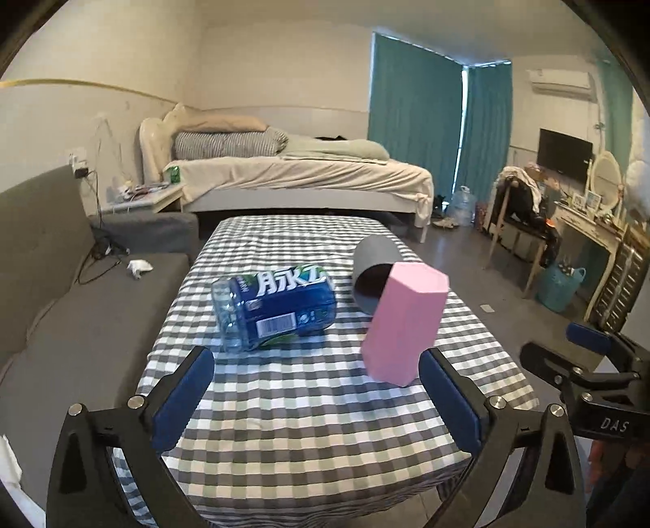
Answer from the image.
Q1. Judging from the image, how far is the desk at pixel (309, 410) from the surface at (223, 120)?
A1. 1.98 m.

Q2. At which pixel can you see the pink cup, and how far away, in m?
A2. (404, 323), 0.18 m

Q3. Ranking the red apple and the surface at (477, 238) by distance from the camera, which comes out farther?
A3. Red apple not visible.

